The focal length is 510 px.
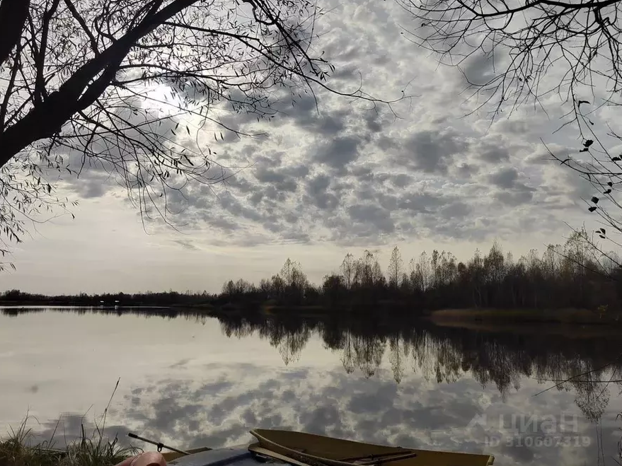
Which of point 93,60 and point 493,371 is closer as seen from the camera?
point 93,60

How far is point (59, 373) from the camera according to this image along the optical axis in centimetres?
1655

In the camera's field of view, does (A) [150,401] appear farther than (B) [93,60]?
Yes

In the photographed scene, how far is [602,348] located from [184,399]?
22369mm

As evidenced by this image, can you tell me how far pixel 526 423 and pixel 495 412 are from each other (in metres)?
1.01

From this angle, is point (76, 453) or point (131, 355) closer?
point (76, 453)

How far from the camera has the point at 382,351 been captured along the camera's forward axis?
2632cm

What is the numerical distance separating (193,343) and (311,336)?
10574mm

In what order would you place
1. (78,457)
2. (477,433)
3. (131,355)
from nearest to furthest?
(78,457)
(477,433)
(131,355)

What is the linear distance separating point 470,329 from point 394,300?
24.0 meters

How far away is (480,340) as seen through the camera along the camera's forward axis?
32.8 metres

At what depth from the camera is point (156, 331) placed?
36.8 m

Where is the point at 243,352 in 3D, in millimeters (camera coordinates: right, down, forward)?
(-3250, 5715, 24273)

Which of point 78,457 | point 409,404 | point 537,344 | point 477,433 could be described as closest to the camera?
point 78,457

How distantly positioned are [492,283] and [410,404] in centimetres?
5782

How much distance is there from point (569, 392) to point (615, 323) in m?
12.0

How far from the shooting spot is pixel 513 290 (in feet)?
211

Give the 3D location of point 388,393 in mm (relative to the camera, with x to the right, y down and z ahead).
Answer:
(2182, 4551, 14479)

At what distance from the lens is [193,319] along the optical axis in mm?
60780

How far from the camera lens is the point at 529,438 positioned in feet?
33.6

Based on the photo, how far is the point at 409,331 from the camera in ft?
140

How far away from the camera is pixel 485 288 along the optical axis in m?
66.8

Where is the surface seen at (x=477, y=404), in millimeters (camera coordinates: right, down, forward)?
(4302, 4433, 13273)
